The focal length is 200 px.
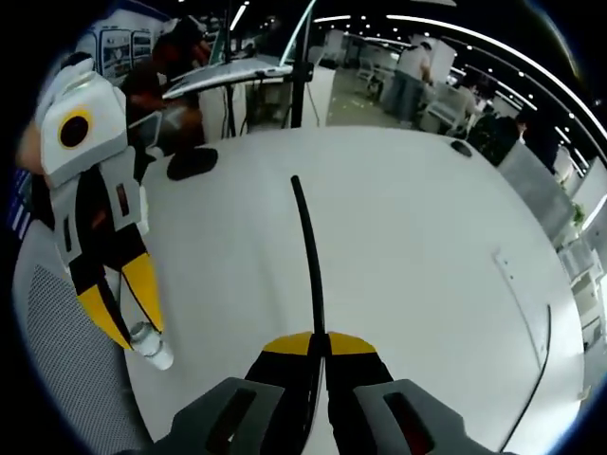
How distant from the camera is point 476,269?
0.789ft

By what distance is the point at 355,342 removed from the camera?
0.087 metres

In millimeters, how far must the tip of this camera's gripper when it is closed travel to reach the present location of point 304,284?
79

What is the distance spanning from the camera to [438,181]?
368 millimetres

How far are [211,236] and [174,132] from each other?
1310mm

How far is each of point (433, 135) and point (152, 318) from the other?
0.842 meters

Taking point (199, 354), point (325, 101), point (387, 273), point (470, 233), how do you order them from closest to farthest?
point (199, 354) < point (387, 273) < point (470, 233) < point (325, 101)

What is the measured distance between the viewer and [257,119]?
6.641 ft

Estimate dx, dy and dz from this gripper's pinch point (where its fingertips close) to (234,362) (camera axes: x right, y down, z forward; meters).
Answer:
(-0.075, 0.053, 0.021)

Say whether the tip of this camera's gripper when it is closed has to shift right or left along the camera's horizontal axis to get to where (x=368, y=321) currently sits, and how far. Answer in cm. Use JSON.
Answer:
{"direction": "right", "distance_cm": 5.2}

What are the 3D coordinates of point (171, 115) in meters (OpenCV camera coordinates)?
(-0.931, -0.796, 0.890)

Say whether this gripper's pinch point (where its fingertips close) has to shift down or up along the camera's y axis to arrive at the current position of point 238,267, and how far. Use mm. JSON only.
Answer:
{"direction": "up", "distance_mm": 28}

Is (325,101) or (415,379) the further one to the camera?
(325,101)

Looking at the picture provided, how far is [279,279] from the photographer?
203mm

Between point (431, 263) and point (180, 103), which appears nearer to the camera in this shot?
point (431, 263)

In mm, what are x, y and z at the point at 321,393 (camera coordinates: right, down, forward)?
(7, 143, 140)

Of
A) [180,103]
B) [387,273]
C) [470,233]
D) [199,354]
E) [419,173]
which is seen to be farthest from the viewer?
[180,103]

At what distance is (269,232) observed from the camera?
0.237 metres

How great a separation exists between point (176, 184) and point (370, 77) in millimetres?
4583

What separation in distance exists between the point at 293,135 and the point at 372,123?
103.72 inches

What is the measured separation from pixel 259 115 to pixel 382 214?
2.395 meters

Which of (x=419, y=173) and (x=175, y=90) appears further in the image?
(x=419, y=173)

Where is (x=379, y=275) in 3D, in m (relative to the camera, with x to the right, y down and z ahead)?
(0.077, 0.045, 0.219)

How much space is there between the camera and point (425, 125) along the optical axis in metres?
2.299

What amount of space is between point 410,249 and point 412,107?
337.6 centimetres

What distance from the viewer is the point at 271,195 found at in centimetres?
27.4

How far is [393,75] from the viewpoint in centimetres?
241.7
